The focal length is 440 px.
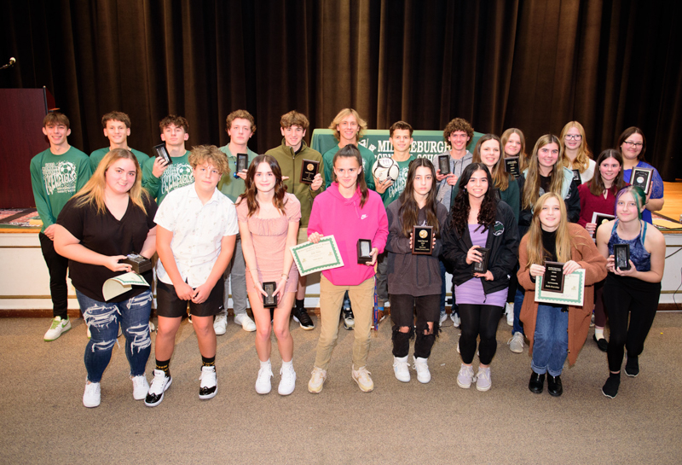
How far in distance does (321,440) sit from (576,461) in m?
1.33

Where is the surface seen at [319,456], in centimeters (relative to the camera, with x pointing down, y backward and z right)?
(117, -230, -11)

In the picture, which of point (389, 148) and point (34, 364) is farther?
point (389, 148)

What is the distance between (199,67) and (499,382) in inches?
210

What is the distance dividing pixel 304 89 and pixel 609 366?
4.97 m

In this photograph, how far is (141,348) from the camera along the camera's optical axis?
264cm

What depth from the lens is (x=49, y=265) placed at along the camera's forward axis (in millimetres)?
3539

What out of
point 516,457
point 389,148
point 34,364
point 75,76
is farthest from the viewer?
point 75,76

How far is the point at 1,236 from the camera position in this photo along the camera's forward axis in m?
3.75

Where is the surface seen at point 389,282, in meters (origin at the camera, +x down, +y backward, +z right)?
(0.33, -2.85, 0.31)

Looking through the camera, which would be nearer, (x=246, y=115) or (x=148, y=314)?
(x=148, y=314)

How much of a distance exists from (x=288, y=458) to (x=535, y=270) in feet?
5.75

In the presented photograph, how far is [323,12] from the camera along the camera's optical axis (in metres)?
6.07

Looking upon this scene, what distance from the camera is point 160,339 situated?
2.63m

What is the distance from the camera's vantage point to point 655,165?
7.26 meters

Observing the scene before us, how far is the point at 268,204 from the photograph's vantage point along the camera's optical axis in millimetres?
2688

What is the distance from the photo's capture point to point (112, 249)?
95.2 inches

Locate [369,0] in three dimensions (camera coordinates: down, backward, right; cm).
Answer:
(-319, -603, 39)

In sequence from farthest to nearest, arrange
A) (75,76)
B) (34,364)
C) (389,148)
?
(75,76) → (389,148) → (34,364)

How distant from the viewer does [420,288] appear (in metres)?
2.76

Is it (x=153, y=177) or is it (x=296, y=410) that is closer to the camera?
(x=296, y=410)

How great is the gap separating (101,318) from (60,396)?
756 millimetres

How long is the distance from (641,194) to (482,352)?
1386 millimetres
